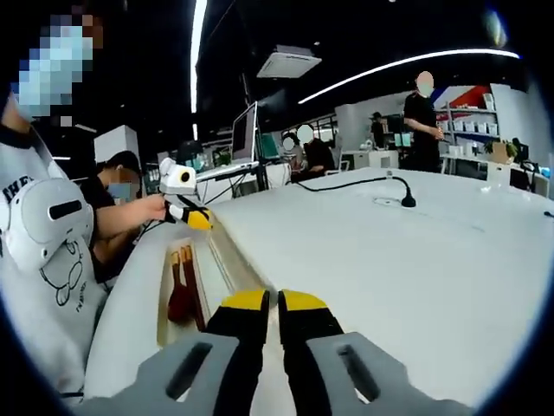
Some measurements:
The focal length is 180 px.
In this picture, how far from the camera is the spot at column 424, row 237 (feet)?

0.7 ft

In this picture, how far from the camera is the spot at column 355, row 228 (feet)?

1.0 ft

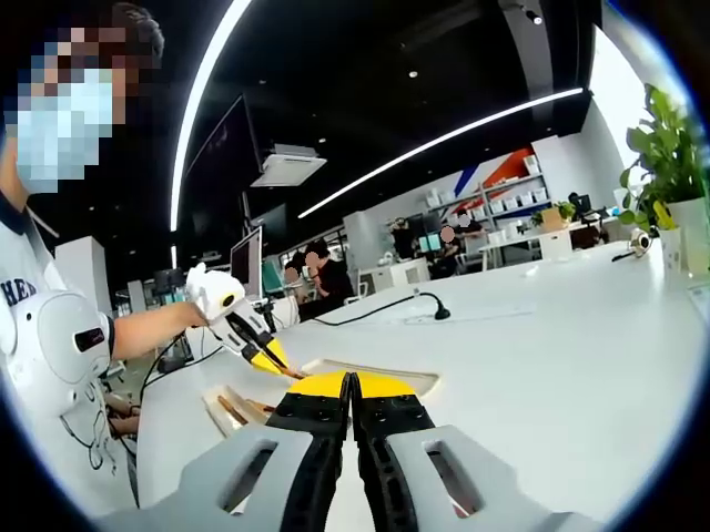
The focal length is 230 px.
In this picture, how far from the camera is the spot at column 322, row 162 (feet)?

10.9 ft

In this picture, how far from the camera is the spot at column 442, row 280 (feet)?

3.3 ft

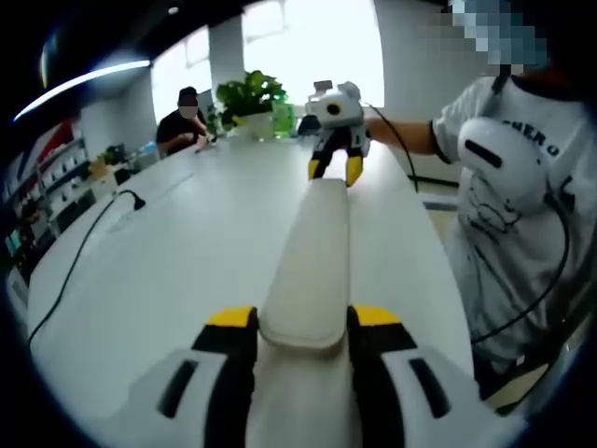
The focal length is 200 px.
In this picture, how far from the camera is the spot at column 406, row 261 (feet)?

0.6 ft

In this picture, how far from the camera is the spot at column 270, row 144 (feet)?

2.4 ft

